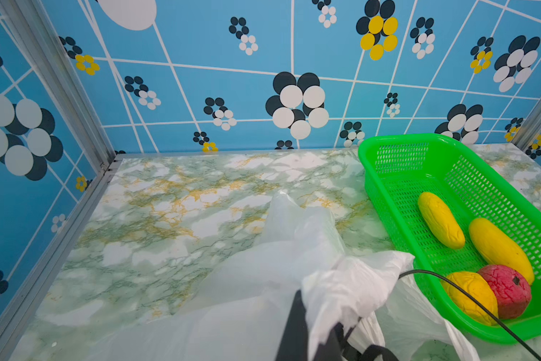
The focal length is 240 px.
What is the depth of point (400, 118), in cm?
67.8
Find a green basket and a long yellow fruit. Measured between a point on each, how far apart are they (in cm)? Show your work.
Green basket: pixel (412, 165), depth ≈ 59.2 cm
Long yellow fruit: pixel (444, 226), depth ≈ 44.5 cm
Offset across the image ≈ 10.6 cm
Depth offset = 59.2 - 44.5 = 14.7 cm
Straight-line distance = √(offset across the image² + depth offset²) = √(10.6² + 14.7²) = 18.1 cm
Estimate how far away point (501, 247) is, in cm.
41.6
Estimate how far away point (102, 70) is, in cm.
48.0
